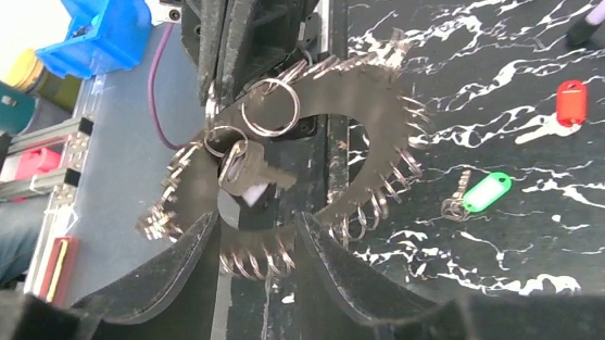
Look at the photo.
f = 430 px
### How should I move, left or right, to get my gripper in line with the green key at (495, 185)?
right

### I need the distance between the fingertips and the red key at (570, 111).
15.2 inches

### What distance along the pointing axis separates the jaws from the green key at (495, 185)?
6.6 inches

